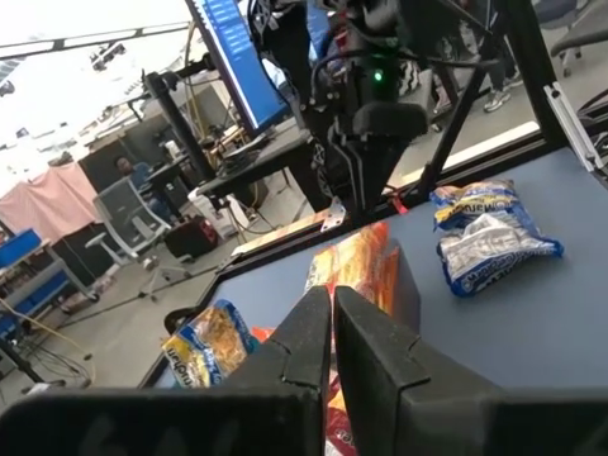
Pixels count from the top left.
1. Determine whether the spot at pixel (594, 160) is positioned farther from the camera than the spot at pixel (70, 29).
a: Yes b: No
b
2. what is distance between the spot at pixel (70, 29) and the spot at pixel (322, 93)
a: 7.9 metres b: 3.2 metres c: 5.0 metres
c
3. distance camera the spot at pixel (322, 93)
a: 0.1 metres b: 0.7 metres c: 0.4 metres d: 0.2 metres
c
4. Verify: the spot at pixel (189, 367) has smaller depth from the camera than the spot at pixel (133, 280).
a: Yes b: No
a
